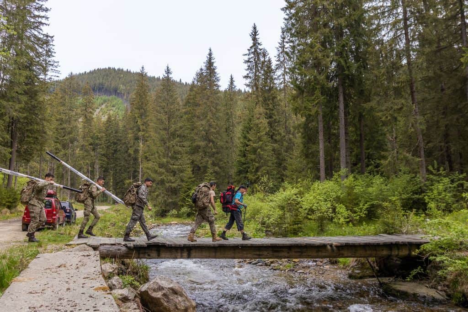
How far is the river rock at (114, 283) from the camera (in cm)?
659.4
